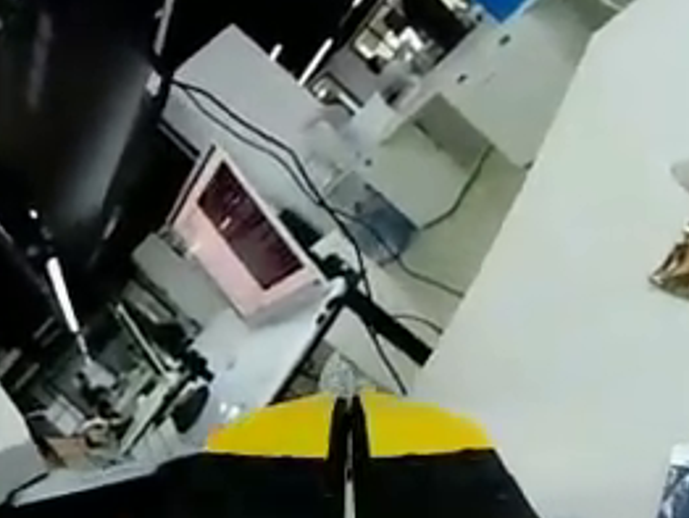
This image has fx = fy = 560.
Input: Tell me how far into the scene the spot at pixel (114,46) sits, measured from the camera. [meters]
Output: 0.53 m
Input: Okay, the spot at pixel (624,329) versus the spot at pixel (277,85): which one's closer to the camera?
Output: the spot at pixel (624,329)
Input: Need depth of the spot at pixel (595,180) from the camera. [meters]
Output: 0.61 m
